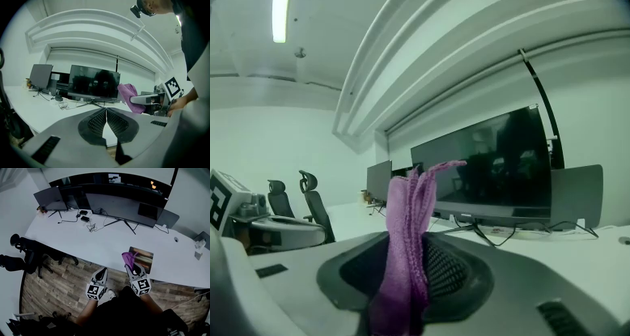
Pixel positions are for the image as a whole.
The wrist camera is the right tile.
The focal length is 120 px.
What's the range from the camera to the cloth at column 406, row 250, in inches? 3.4 inches
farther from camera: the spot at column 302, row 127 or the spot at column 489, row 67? the spot at column 302, row 127
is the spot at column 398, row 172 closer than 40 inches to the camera no
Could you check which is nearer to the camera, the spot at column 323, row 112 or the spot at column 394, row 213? the spot at column 394, row 213
